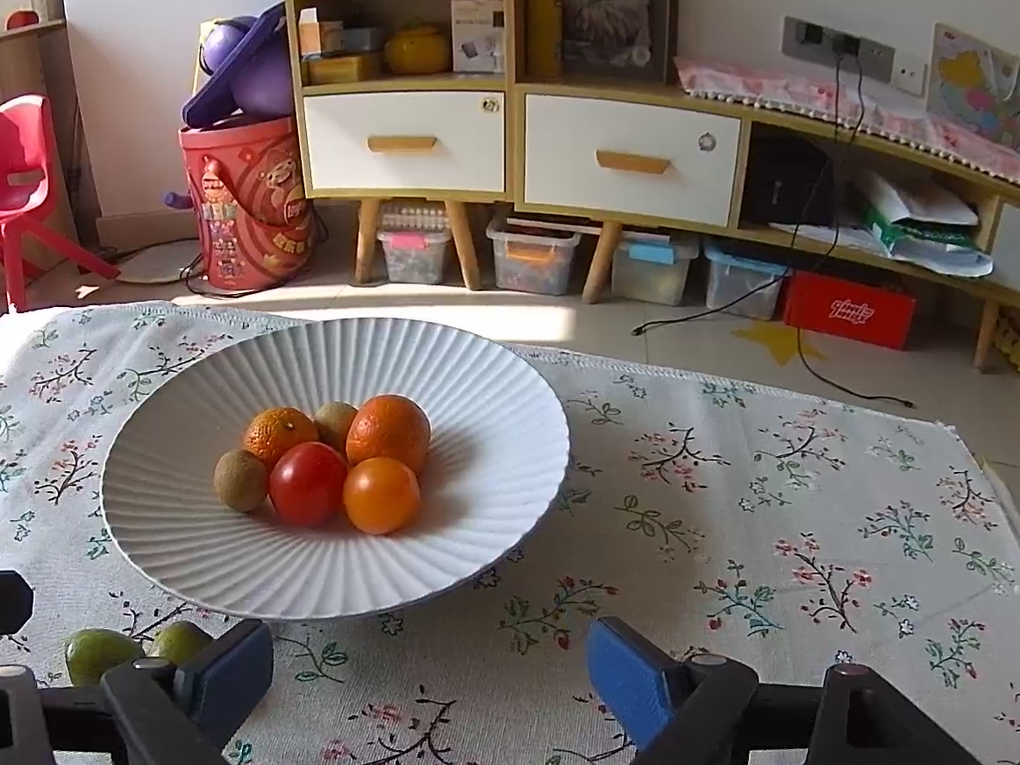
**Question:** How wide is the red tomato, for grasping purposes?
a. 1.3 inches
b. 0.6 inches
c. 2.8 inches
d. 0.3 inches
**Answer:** a

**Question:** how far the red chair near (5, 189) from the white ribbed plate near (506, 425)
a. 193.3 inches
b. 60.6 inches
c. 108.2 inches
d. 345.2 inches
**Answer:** b

